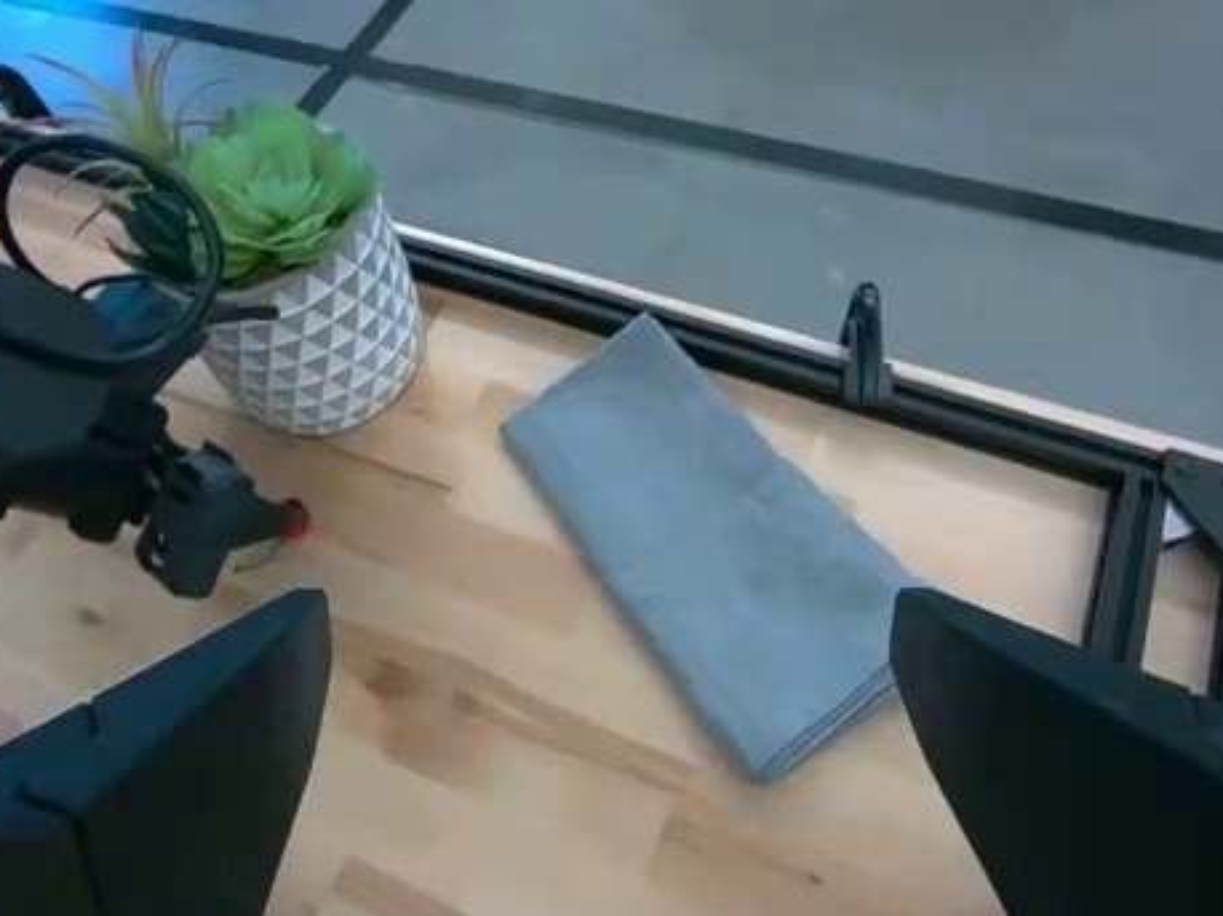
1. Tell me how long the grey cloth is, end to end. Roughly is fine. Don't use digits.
two hundred thirty-six millimetres
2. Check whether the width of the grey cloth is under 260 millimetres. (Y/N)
Y
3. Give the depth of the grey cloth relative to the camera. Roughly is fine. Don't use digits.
four hundred forty-two millimetres
